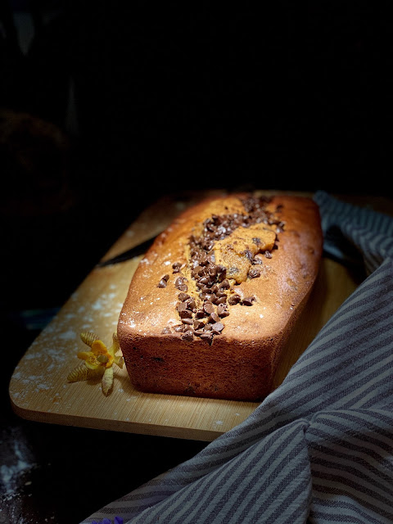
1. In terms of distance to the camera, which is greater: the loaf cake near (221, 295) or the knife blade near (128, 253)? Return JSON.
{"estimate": "knife blade"}
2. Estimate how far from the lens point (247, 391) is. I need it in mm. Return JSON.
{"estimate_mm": 420}
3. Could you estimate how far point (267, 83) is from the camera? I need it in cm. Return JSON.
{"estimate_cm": 57.4}
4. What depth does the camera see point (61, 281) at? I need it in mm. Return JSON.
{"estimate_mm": 612}
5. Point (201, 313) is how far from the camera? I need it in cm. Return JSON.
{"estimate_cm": 42.0}
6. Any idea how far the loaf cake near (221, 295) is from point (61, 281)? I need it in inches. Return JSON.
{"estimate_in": 8.8}
